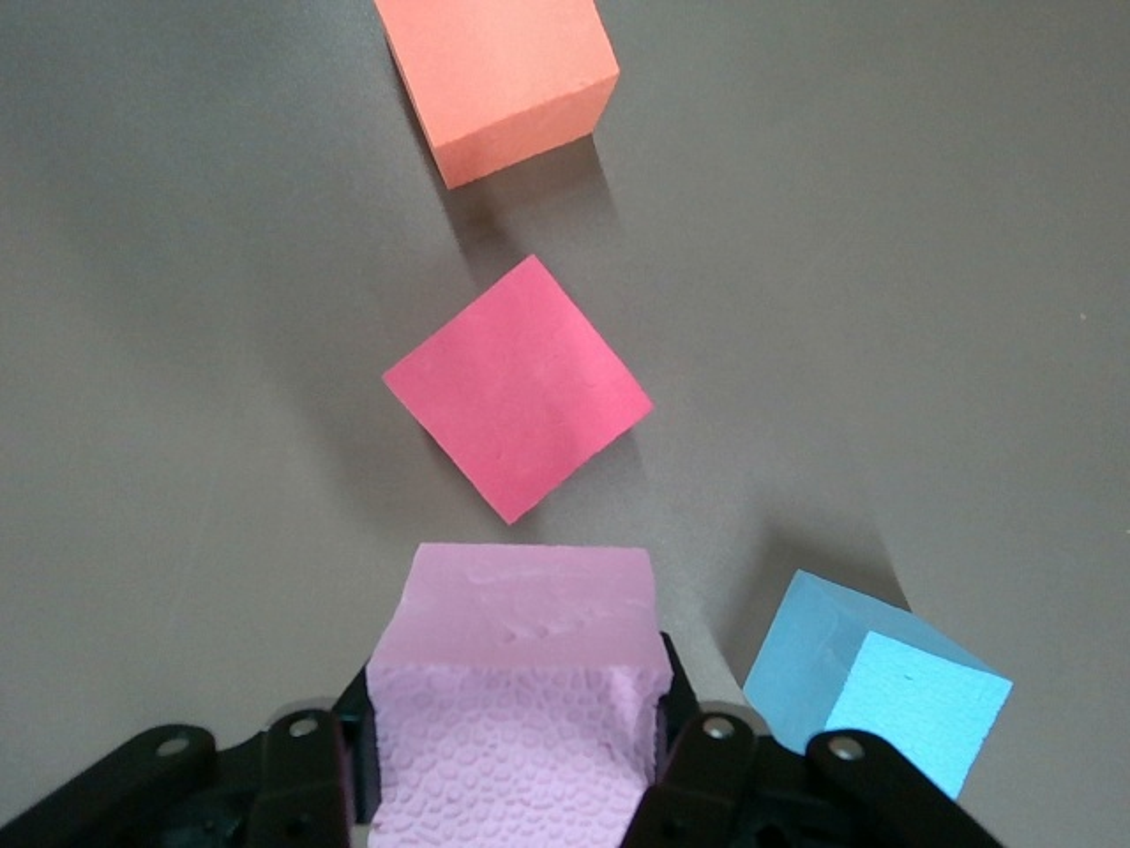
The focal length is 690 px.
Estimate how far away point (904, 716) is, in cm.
23.7
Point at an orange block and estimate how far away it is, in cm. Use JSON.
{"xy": [498, 80], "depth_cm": 19.8}
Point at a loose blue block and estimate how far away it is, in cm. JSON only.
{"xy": [878, 681], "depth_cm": 23.4}
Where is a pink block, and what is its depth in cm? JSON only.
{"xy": [523, 681], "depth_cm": 12.2}
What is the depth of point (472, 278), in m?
0.262
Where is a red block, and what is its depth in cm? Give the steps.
Position in the image: (518, 386)
Edge pixels: (457, 316), (580, 466)
Size in the image = sqrt((580 - 457)^2 + (466 - 316)^2) = 194 px
Actual size ≈ 5.9 cm
Distance = focal length * actual size / size in the image = 690 * 5.9 / 194 = 21.0 cm
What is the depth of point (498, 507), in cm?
21.5
